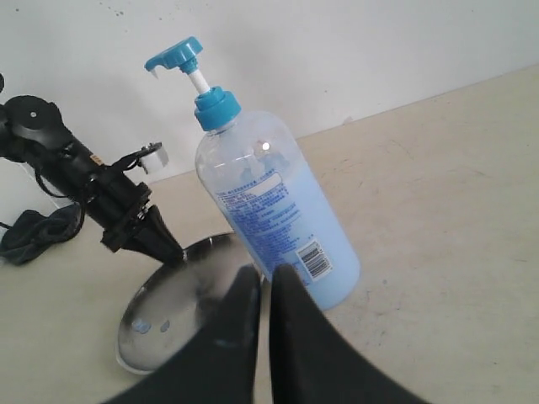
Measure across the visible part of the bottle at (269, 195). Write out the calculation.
Actual size: about 25.8 cm
Opposite edges: (176, 45), (336, 304)
Size in the image = sqrt((336 - 176)^2 + (304 - 45)^2) = 304 px
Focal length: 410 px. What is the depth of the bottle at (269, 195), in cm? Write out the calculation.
Distance = focal length * actual size / size in the image = 410 * 25.8 / 304 = 34.8 cm
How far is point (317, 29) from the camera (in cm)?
61.8
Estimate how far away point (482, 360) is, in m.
0.278
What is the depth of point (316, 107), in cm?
70.0
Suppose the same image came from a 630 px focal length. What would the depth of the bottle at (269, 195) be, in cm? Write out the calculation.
Distance = focal length * actual size / size in the image = 630 * 25.8 / 304 = 53.5 cm
